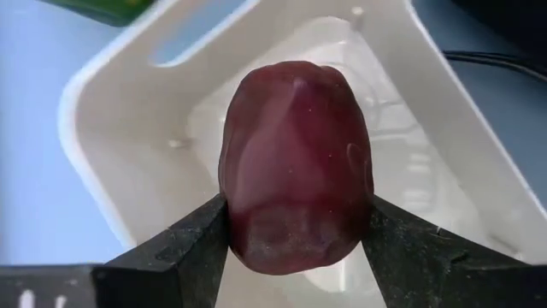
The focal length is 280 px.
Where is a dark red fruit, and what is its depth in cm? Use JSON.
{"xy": [295, 165], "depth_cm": 8.1}
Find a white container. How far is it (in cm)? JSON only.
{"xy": [143, 109], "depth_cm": 14.0}
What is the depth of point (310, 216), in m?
0.082
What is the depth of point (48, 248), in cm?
21.5
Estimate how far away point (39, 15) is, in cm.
19.9
